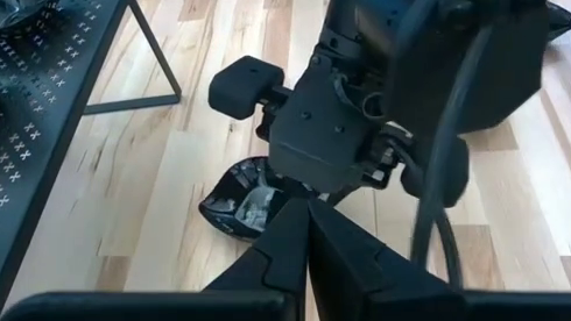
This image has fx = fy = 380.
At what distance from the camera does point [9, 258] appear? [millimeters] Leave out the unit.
187
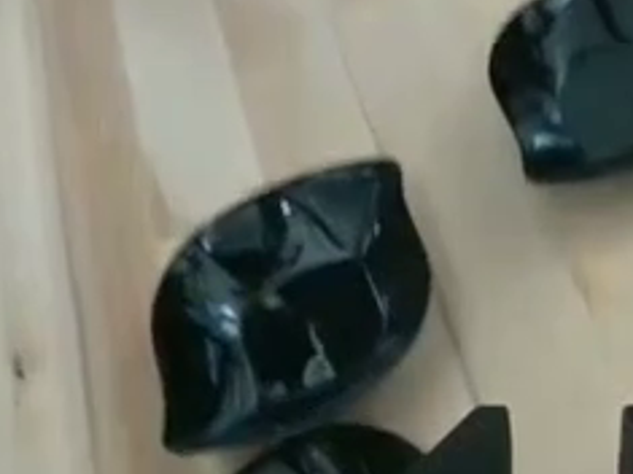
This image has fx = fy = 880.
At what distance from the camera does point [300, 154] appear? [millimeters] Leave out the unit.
338
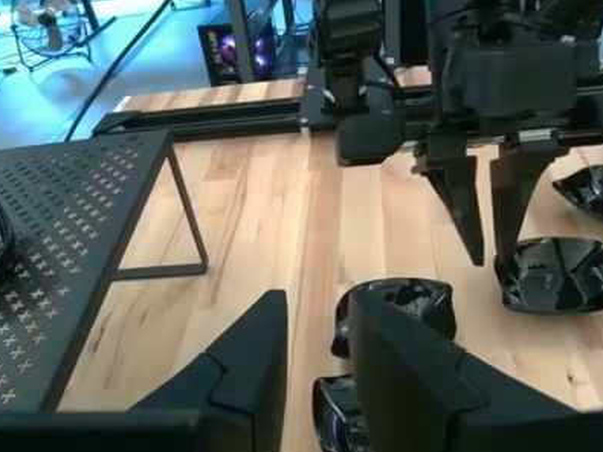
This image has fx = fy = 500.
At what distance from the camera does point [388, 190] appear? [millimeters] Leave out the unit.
558
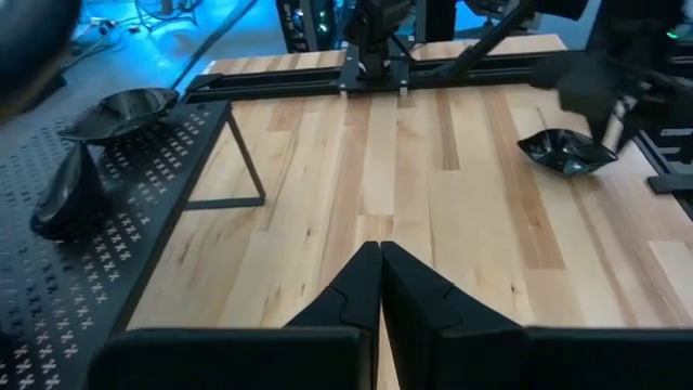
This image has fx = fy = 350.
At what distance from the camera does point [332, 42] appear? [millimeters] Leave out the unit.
2254
